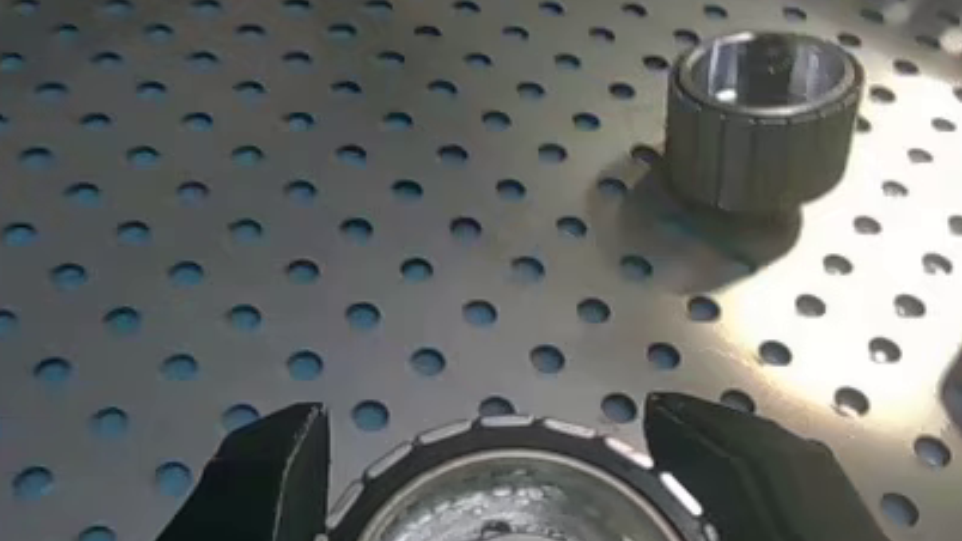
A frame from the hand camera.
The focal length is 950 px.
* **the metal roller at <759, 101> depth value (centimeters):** 18.8
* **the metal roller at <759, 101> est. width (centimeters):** 3.4
